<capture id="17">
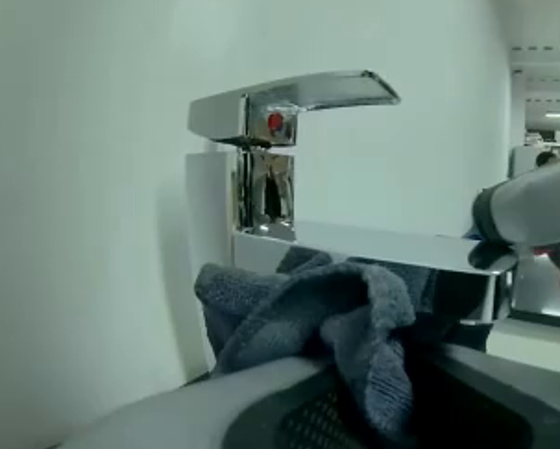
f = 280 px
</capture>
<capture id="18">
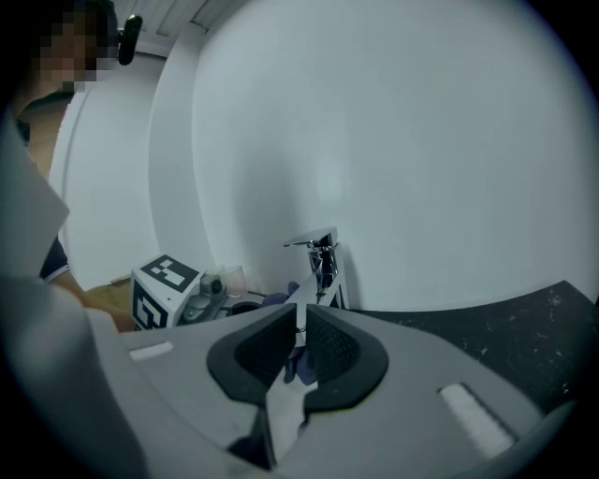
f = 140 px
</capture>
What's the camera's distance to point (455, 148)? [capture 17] 0.675 metres
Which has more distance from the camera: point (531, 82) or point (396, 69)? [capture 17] point (531, 82)
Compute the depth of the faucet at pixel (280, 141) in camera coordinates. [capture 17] 0.140 metres
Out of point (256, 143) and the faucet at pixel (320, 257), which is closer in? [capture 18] the faucet at pixel (320, 257)
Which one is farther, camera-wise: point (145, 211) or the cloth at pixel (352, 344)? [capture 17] point (145, 211)
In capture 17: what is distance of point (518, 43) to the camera 2.166 metres
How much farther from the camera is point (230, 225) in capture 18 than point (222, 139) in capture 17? 0.291 metres
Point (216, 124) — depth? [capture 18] 0.373 metres
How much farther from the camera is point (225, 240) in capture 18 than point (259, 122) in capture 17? 0.332 metres
